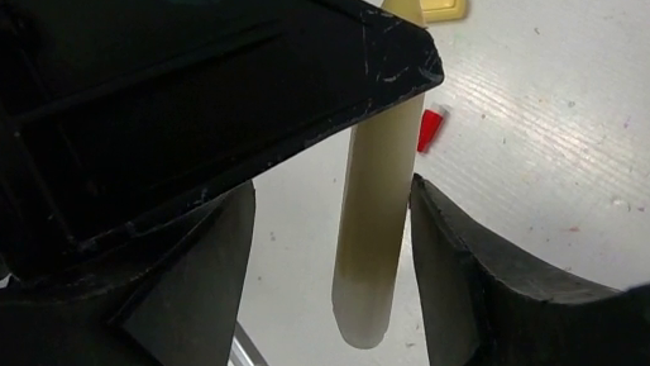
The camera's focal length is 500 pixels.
If the marker near x=376, y=207 gets picked up only if it is not farther from the camera than the red cap near x=433, y=128, does the marker near x=376, y=207 get picked up?
A. no B. yes
B
Suppose a laser rangefinder on the camera measures both. Which reflection returns later, the marker near x=376, y=207 or the red cap near x=433, y=128?
A. the red cap B. the marker
A
After turning the picture upside down, would the marker near x=376, y=207 end up nearer the top edge than the yellow cap near x=445, y=6?
A. yes B. no
A
